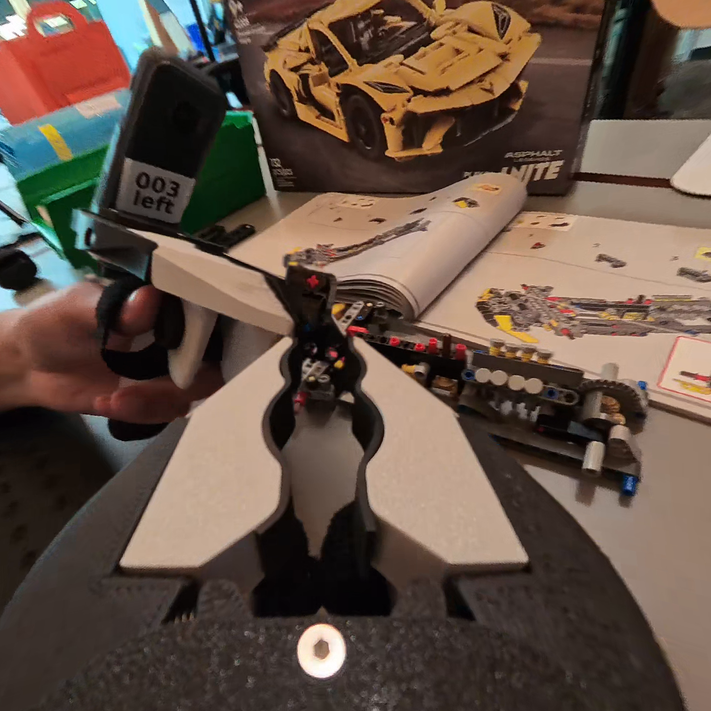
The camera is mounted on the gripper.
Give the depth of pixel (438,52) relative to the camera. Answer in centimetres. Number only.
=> 39.1
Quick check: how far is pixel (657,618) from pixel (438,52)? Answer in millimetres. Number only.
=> 451
